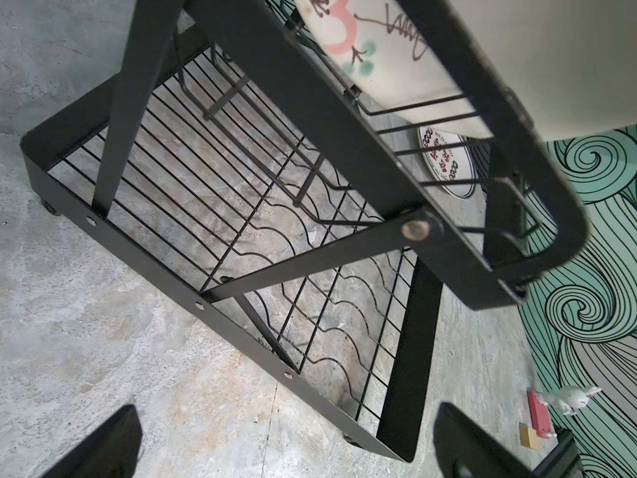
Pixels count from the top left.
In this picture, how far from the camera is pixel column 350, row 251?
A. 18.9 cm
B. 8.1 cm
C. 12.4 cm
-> C
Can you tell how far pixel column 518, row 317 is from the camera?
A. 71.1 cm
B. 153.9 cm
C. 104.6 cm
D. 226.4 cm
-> A
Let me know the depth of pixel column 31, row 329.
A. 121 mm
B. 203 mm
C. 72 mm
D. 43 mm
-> B
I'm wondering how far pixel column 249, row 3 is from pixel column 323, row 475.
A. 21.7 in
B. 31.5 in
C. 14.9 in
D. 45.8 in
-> C
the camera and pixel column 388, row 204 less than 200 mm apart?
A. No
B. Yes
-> B
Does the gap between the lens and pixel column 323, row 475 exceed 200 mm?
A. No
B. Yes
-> B
